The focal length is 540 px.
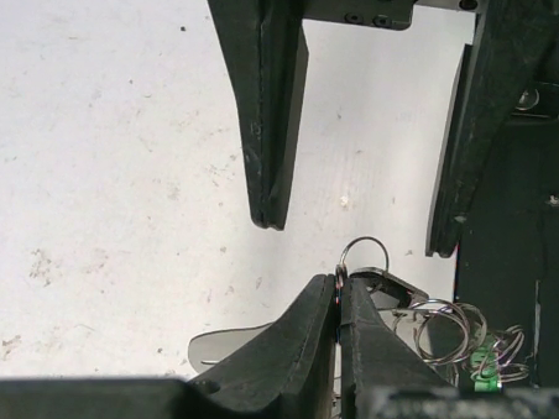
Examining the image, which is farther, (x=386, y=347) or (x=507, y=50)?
(x=507, y=50)

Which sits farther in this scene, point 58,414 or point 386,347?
point 386,347

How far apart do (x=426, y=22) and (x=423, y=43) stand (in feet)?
0.09

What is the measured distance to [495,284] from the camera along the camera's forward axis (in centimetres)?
39.5

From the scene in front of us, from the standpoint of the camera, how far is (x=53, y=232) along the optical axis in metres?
0.51

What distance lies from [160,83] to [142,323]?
0.25 metres

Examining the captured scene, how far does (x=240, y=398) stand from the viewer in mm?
69

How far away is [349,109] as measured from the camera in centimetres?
50.1

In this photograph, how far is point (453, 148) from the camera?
0.475 feet

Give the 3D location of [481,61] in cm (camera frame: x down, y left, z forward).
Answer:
(-3.7, -5.0, 12.7)

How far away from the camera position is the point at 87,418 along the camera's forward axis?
0.110 ft

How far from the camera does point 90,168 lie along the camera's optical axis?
0.53 m

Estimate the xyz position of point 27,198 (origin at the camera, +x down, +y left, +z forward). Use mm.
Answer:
(-10, 229, 532)

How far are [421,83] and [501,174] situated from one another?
0.402 feet

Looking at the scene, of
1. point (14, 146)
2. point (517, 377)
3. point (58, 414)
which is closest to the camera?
point (58, 414)

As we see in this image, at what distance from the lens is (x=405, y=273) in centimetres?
41.9

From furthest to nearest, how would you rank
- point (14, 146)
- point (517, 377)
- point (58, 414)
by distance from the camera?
point (14, 146) > point (517, 377) > point (58, 414)

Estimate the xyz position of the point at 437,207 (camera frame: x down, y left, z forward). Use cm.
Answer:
(-0.1, -4.6, 15.2)

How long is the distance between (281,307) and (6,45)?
17.46 inches

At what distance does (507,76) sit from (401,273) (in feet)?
1.01

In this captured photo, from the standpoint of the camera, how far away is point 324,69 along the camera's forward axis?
52.9cm

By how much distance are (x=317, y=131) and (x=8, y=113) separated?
32.1cm

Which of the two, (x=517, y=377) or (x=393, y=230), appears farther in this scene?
(x=393, y=230)
